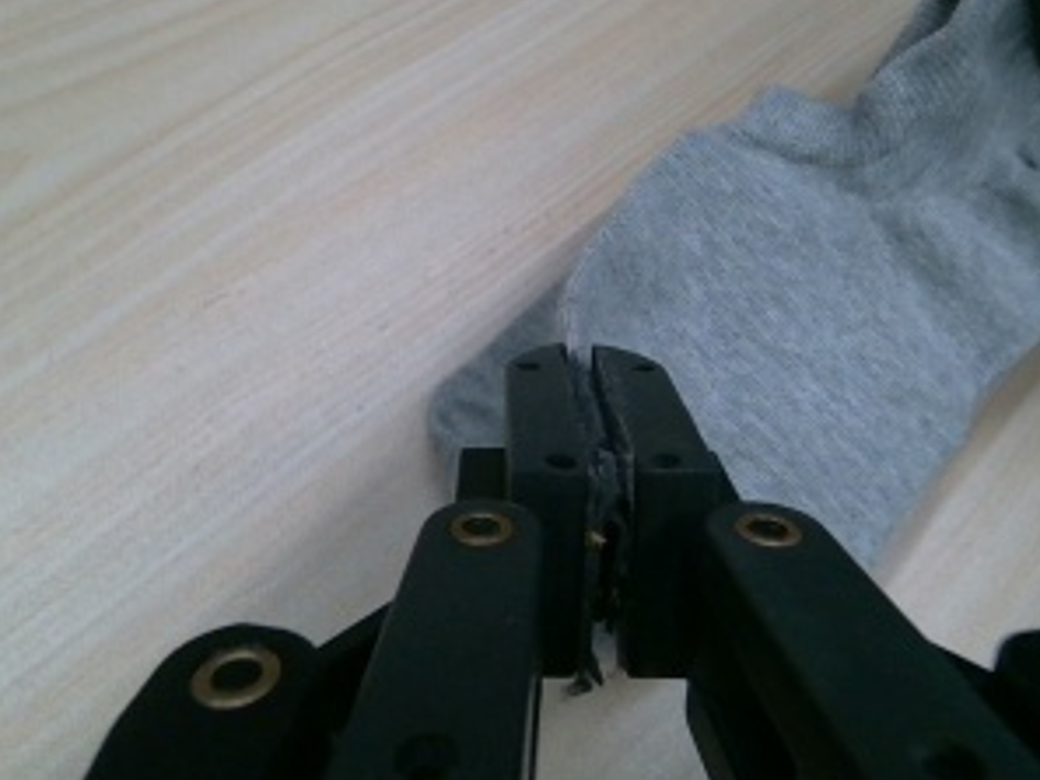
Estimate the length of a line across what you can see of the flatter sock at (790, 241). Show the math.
True span: about 8.5 cm
Edges: (684, 141), (971, 413)
Apparent span = sqrt((971 - 684)^2 + (413 - 141)^2) = 395 px
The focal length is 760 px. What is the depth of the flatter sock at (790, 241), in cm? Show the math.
Depth = focal length * true span / apparent span = 760 * 8.5 / 395 = 16.4 cm
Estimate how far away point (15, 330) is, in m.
0.15
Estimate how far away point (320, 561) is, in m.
0.14
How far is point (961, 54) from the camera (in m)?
0.16
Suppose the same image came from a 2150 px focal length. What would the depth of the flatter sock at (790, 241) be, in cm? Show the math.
Depth = focal length * true span / apparent span = 2150 * 8.5 / 395 = 46.3 cm
